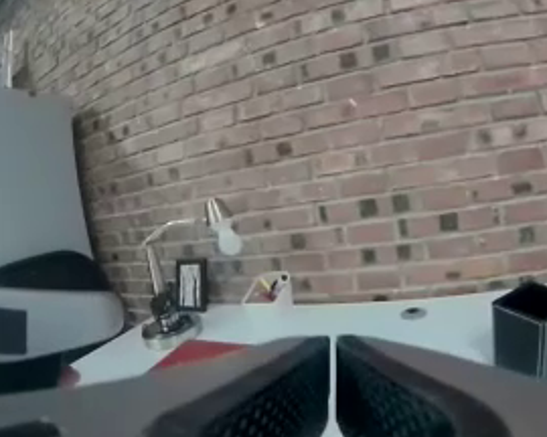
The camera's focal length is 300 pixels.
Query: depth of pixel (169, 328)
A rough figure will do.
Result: The depth is 71 centimeters.
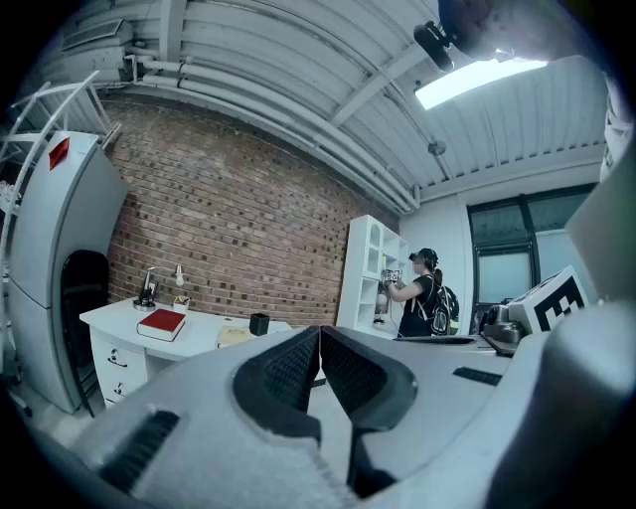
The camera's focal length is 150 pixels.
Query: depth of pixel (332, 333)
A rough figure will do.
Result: The depth is 10 centimeters.
